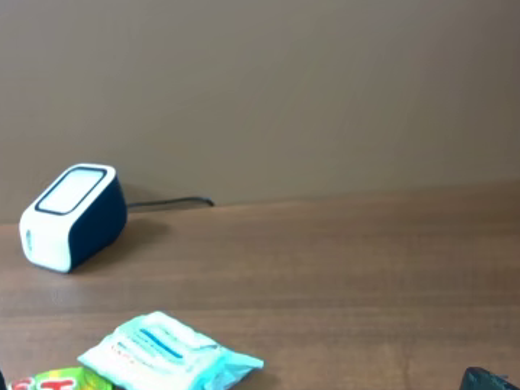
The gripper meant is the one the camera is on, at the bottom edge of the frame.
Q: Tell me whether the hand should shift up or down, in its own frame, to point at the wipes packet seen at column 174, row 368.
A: down
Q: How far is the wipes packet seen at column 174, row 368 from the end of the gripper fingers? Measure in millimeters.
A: 252
